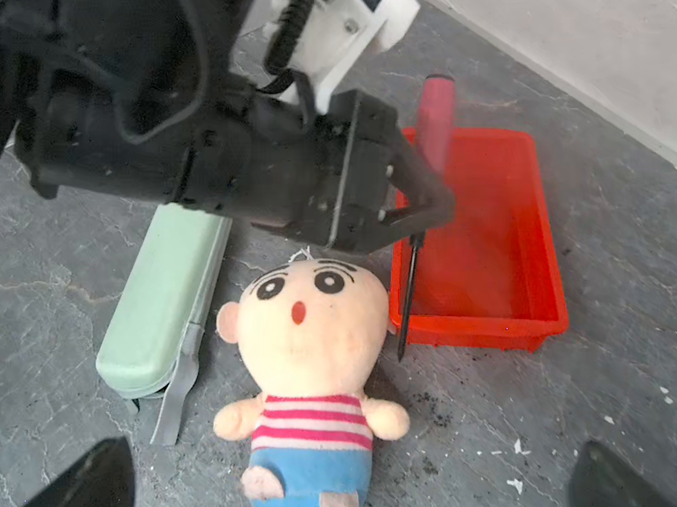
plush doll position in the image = (x=307, y=343)
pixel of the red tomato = Can't see any red tomato.
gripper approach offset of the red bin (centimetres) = 26
